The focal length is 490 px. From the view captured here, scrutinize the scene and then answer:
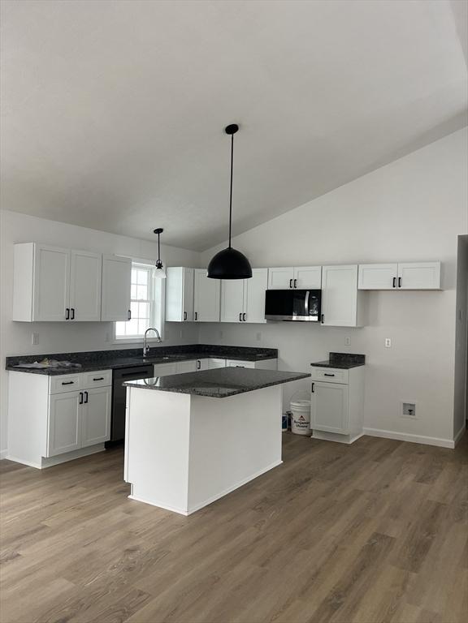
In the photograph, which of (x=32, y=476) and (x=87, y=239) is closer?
(x=32, y=476)

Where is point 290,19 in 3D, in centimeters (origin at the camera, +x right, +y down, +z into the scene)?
(37, -190, 317)

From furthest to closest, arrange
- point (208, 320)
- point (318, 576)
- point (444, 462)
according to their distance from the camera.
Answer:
1. point (208, 320)
2. point (444, 462)
3. point (318, 576)

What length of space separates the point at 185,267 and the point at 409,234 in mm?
3073

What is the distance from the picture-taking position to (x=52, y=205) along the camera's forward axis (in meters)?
4.87

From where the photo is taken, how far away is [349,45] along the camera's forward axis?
3547 mm

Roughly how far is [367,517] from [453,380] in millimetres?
2572

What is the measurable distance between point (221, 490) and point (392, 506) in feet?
4.44

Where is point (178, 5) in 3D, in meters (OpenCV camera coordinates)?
(-0.32, -1.77, 2.82)

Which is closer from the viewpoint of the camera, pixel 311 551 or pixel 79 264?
pixel 311 551

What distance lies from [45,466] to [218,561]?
2.36m

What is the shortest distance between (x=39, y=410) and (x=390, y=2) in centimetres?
430

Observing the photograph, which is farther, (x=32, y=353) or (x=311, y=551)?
(x=32, y=353)

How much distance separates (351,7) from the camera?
3.18 metres

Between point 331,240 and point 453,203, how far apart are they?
1513mm

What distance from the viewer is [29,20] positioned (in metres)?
2.67

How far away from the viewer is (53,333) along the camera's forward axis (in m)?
5.23

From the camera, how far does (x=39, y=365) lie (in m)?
4.83

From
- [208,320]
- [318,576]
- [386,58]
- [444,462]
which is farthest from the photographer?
[208,320]

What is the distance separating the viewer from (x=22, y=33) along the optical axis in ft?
9.00

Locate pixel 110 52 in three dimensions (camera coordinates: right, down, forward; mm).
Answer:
(-766, -1605, 3025)

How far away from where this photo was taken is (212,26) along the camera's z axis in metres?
3.06

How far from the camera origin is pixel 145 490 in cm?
382
